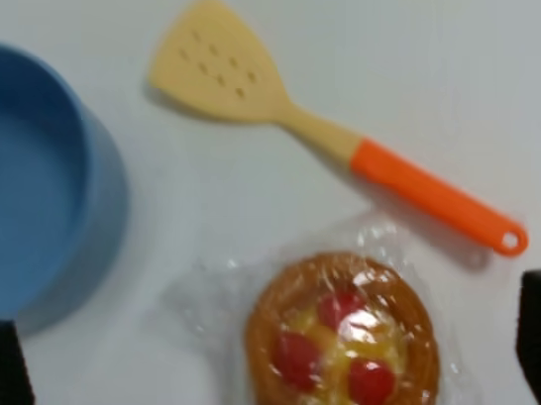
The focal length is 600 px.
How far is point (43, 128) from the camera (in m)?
0.28
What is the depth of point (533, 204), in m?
0.24
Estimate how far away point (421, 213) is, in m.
0.25
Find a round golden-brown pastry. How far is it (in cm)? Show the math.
Pixel: (338, 330)
Edges: (246, 328), (432, 328)
Span in the image = 432 - 246 = 186 px
Physical span ≈ 7.1 cm
Distance = focal length × physical span / span in the image = 600 × 7.1 / 186 = 22.9 cm
